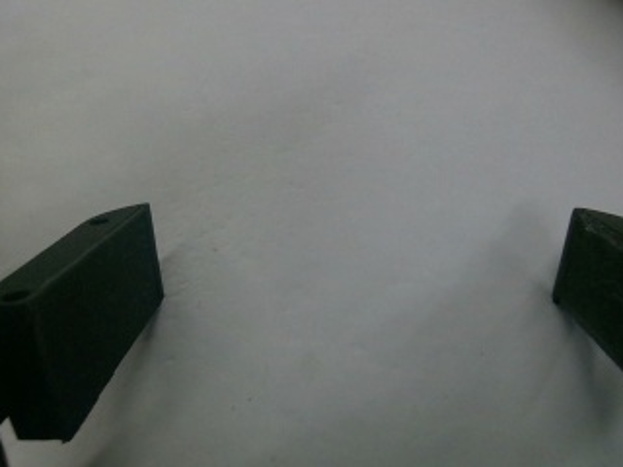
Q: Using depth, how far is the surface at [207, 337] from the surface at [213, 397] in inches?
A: About 0.5 inches.
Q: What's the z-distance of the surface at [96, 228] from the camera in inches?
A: About 3.0 inches.
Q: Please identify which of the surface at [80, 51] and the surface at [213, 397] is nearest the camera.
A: The surface at [213, 397].
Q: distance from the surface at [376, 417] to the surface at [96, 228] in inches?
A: About 2.6 inches.
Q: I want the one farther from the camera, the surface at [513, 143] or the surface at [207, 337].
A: The surface at [513, 143].
